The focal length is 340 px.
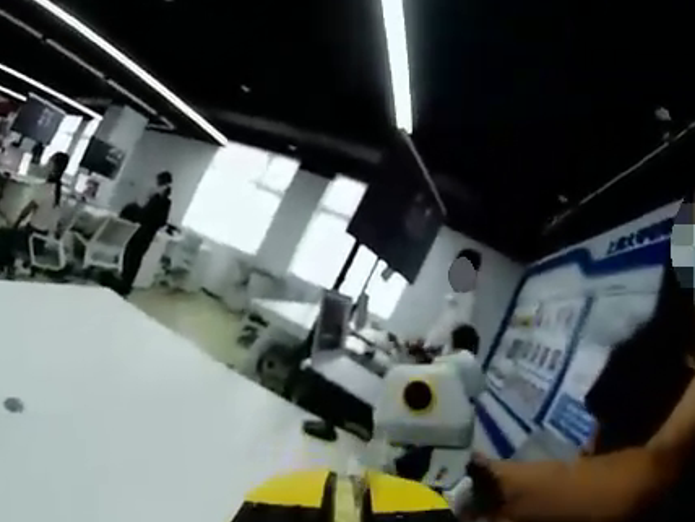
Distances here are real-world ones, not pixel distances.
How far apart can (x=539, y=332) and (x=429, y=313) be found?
1885 millimetres

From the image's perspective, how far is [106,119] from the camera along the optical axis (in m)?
4.688

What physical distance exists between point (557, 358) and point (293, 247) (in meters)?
3.831

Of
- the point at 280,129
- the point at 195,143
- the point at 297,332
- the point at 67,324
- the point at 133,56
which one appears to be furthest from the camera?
the point at 195,143

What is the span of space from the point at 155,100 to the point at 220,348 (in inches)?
170.66

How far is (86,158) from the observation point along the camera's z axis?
264.8 centimetres

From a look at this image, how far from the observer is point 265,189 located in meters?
5.290

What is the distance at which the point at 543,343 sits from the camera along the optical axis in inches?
107.25

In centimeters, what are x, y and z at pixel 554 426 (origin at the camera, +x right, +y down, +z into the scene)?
(139.9, 105.3, 179.6)

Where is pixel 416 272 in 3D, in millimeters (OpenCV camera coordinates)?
(282, 44, 1392)

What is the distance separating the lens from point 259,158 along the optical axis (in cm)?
541.9

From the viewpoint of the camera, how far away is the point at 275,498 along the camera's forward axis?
77 millimetres

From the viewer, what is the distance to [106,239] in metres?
2.570

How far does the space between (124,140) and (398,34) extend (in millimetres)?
5510

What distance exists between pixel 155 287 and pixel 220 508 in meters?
4.401

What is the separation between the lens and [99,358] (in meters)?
0.626

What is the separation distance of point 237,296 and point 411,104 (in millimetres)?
3695

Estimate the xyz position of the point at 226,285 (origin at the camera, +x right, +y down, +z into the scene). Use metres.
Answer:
(-1.816, 0.334, 4.947)

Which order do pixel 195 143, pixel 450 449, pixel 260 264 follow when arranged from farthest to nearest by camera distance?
pixel 195 143 → pixel 260 264 → pixel 450 449

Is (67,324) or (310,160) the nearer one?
(67,324)

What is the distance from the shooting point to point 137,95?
4401 mm

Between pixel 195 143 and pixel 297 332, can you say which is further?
pixel 195 143
